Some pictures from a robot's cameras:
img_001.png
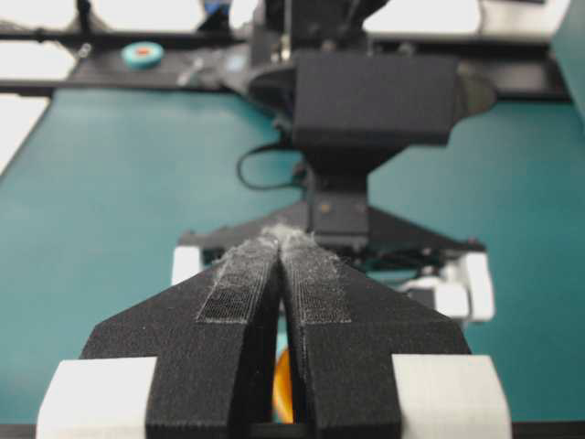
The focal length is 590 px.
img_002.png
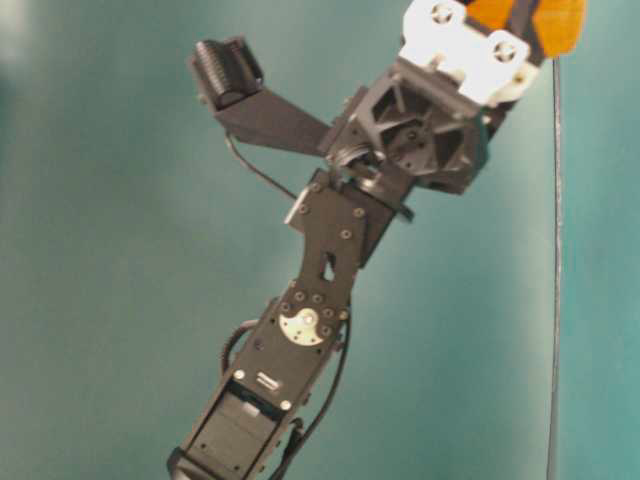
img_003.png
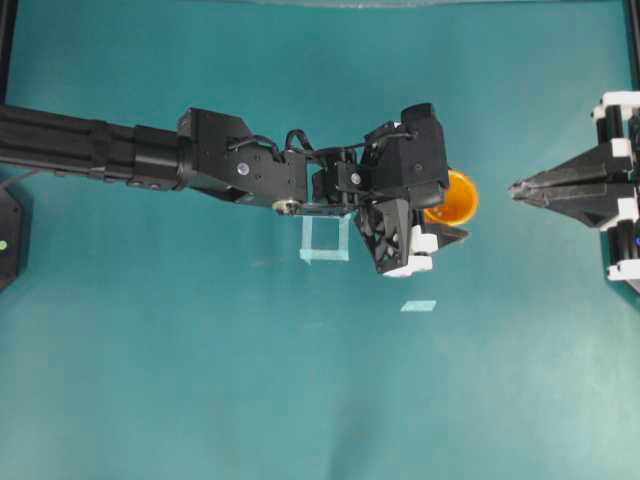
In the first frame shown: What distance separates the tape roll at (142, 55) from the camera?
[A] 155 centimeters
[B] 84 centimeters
B
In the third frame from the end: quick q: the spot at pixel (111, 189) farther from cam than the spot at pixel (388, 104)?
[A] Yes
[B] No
A
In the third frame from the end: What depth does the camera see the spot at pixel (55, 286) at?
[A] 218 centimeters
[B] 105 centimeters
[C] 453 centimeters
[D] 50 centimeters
D
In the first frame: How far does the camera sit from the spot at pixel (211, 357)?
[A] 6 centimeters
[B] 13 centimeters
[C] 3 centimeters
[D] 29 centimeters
A
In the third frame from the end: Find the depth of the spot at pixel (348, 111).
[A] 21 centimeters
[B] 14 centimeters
A
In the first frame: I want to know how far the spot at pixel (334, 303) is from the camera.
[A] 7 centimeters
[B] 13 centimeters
A
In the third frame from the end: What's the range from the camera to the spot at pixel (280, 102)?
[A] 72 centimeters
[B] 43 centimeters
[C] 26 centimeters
C
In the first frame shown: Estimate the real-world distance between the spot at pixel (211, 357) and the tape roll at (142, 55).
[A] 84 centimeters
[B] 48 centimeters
A
